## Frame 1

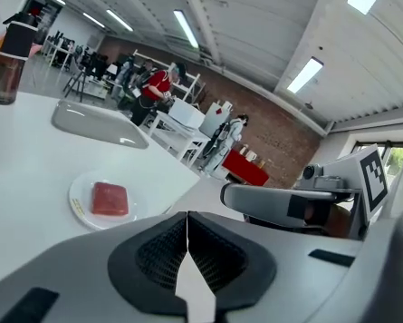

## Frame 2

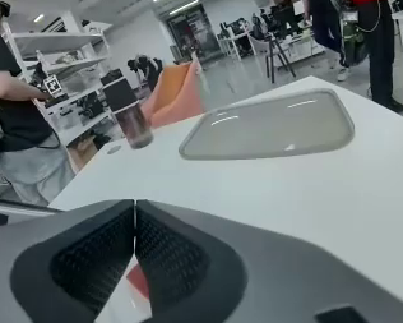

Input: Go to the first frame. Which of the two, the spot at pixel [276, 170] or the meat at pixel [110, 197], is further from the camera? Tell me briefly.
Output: I think the spot at pixel [276, 170].
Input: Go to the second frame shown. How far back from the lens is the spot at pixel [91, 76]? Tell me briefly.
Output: 2.34 m, roughly.
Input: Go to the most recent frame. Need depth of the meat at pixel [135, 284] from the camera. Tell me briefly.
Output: Approximately 0.21 m.
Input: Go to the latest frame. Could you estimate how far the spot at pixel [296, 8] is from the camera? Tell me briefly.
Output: I'd say 2.23 m.
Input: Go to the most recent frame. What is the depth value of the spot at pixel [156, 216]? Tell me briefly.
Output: I'd estimate 0.10 m.
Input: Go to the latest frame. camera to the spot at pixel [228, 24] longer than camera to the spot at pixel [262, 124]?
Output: yes
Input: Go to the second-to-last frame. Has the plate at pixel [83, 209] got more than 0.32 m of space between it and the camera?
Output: no
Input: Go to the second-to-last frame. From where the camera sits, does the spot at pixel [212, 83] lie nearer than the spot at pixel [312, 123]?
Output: no
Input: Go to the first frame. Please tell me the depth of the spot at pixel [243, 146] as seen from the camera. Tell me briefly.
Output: 3.83 m from the camera.
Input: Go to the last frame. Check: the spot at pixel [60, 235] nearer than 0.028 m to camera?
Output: no
